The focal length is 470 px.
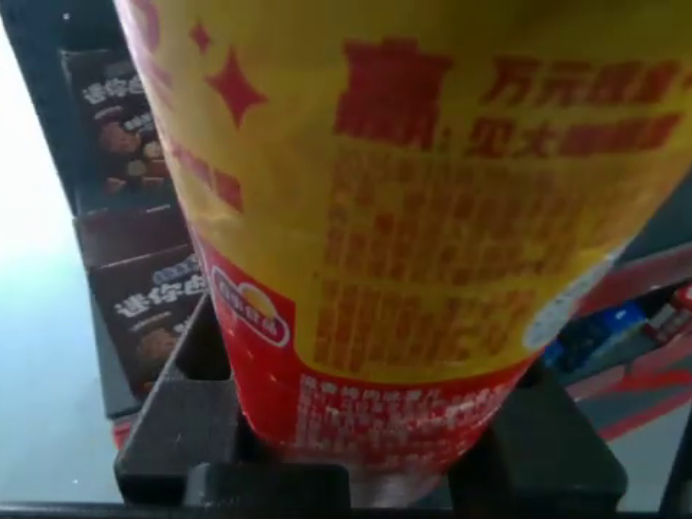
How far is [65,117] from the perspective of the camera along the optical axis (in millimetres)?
420

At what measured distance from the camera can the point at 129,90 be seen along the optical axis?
1.377ft

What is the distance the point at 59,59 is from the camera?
1.287 ft

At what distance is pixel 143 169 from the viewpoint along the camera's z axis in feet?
1.552

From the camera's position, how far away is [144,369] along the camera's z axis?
0.319 meters
